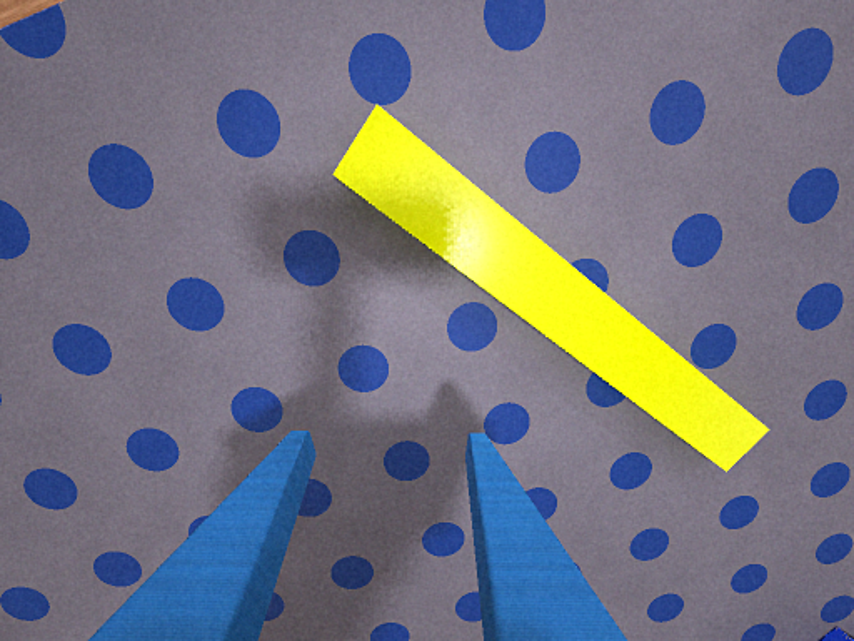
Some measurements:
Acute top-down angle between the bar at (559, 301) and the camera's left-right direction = 36°
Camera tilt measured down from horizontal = 76°
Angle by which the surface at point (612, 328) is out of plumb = 90°
